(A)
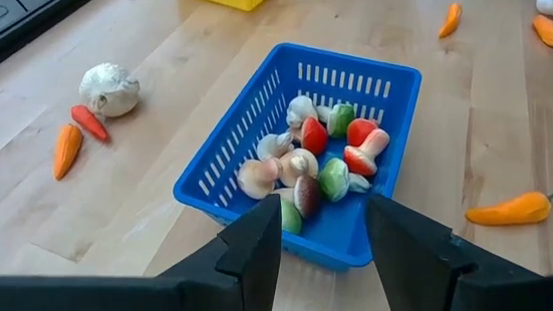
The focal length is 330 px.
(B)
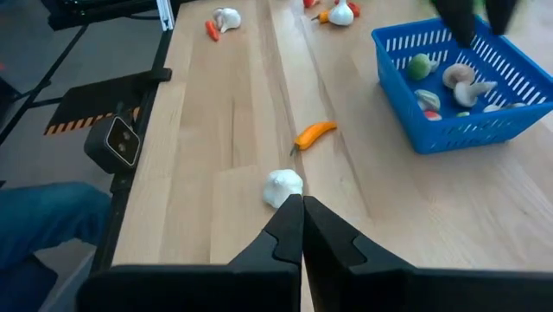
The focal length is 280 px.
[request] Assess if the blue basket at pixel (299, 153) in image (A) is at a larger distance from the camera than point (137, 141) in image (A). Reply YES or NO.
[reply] NO
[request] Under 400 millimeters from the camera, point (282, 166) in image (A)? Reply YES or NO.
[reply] YES
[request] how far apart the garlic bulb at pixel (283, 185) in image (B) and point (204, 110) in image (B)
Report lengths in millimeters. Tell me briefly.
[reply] Roughly 174 millimeters in a straight line.
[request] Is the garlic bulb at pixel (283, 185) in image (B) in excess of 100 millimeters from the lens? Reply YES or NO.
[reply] YES
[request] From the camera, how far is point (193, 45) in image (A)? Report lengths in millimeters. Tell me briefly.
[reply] I'd say 370 millimeters.
